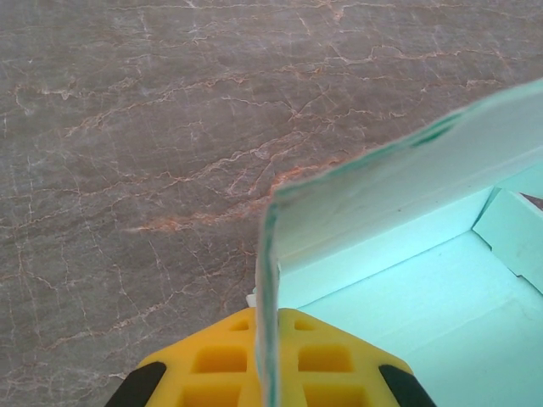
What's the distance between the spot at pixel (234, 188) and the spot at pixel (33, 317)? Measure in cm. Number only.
13.2

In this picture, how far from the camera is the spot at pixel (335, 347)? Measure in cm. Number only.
7.1

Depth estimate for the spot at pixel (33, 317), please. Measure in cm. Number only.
17.4

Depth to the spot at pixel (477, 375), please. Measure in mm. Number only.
171

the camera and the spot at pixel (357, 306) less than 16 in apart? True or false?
True.

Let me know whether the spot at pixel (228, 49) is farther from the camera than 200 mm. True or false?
True.

